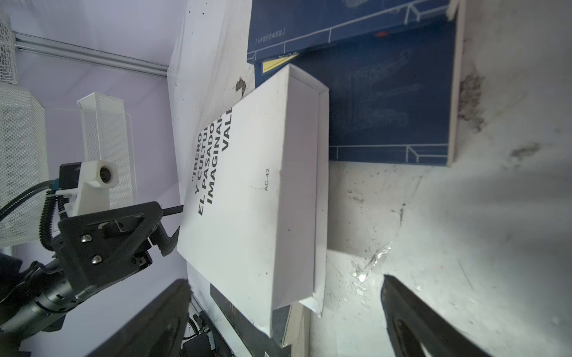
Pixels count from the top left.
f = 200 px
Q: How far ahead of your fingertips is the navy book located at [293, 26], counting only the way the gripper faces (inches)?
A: 5.3
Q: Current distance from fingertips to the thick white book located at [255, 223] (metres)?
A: 0.049
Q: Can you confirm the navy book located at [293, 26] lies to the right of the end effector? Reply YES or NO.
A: YES
